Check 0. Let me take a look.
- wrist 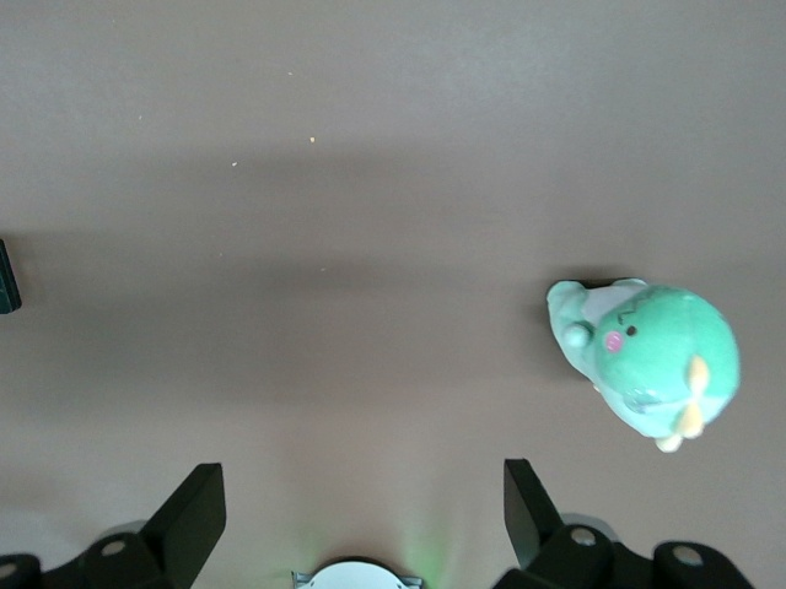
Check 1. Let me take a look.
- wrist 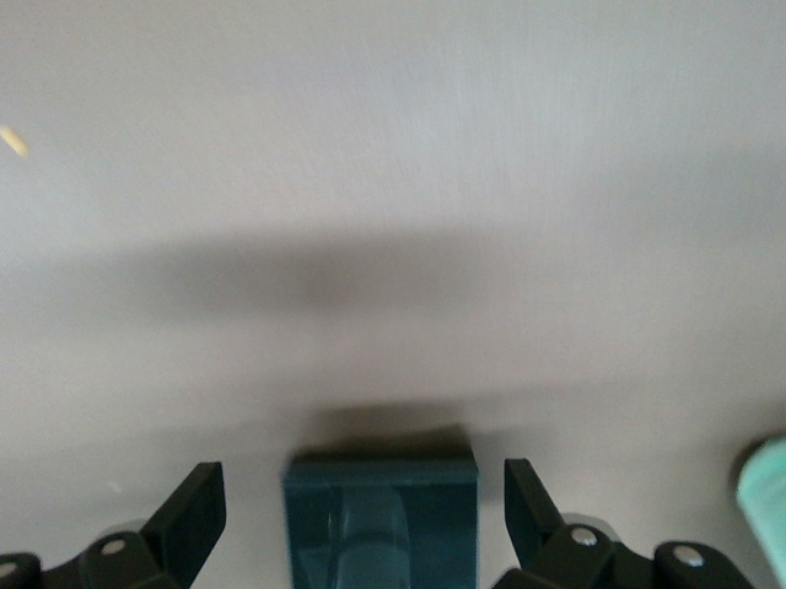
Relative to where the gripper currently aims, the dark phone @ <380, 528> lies 6 mm to the right and 16 mm down.
